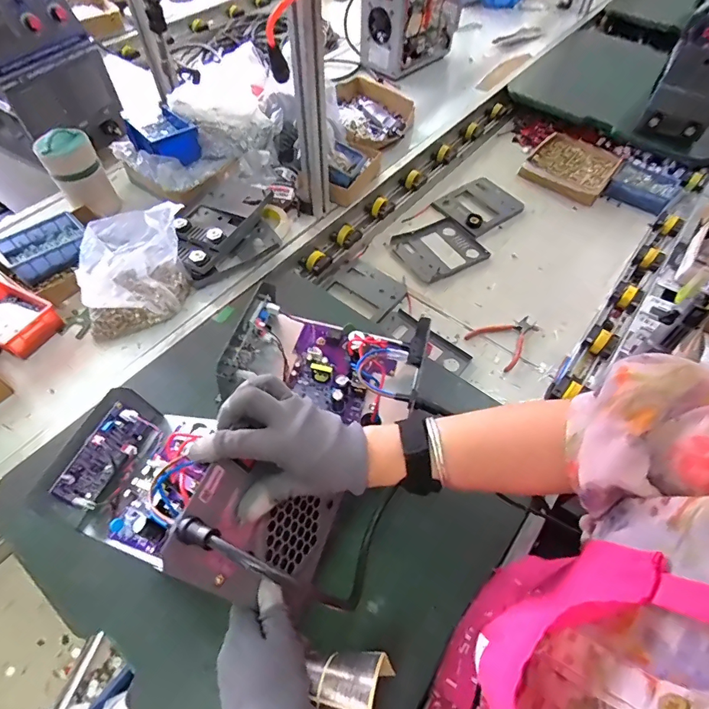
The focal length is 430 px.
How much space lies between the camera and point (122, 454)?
483 millimetres

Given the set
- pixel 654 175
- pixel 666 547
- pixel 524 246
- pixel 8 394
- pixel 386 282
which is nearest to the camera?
pixel 666 547

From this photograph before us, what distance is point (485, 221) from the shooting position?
1.074m

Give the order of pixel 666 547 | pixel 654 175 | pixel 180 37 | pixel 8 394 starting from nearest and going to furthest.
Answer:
pixel 666 547 → pixel 8 394 → pixel 654 175 → pixel 180 37

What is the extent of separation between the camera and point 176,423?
517mm

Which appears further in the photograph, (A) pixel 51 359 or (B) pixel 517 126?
(B) pixel 517 126

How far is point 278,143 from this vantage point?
96.6 cm

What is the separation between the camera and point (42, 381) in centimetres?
69.9

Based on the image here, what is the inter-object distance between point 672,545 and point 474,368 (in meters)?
0.585

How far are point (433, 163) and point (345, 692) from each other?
114.7 cm

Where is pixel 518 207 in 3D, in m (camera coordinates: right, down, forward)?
(0.429, -0.384, 1.120)

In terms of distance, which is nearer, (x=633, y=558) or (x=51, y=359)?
(x=633, y=558)

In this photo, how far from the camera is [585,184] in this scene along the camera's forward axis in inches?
45.79

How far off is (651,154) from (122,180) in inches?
57.90

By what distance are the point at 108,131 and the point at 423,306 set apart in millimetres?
876

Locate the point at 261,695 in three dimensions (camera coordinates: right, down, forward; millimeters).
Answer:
(-69, 252, 317)

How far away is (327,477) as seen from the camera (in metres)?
0.364

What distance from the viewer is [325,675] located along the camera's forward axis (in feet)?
1.188

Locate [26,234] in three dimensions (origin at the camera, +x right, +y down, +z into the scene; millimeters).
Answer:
(-611, -223, 798)

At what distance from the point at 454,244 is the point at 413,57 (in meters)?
0.684

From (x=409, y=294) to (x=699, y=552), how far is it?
0.736 metres

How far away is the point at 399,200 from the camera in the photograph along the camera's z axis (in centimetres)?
105.0

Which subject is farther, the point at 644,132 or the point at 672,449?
the point at 644,132
